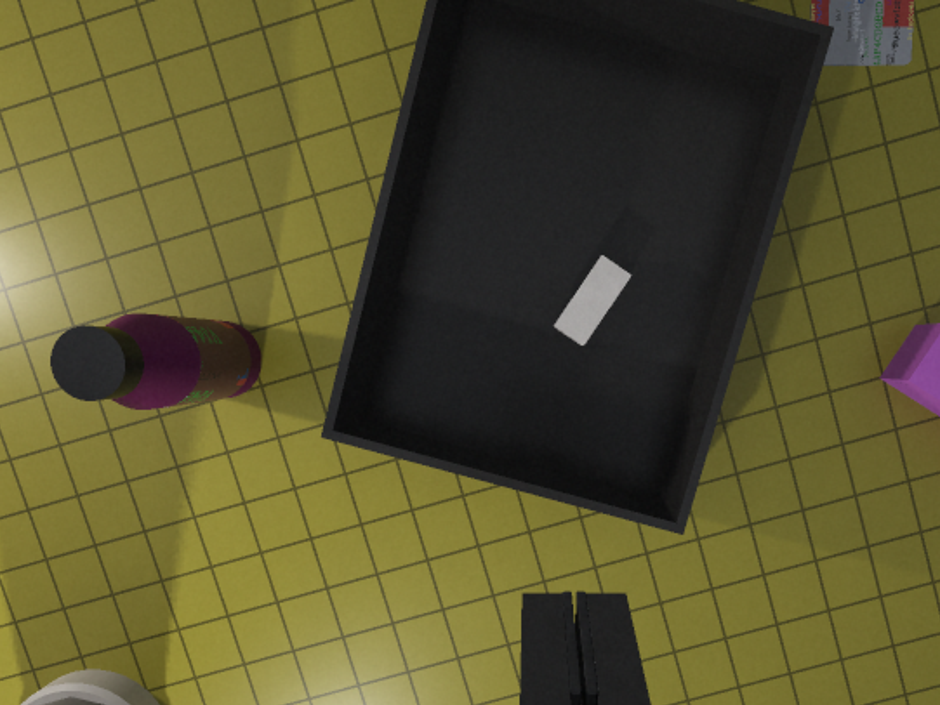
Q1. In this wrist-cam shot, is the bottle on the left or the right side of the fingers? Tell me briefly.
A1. Left, judging by the image.

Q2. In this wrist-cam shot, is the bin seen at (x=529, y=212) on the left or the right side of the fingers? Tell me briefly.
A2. Left, judging by the image.

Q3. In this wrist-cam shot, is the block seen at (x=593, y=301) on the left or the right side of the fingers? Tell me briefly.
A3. Right, judging by the image.

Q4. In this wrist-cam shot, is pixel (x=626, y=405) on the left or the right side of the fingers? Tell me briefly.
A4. Right, judging by the image.

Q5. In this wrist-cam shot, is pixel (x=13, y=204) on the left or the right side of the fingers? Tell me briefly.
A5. Left, judging by the image.

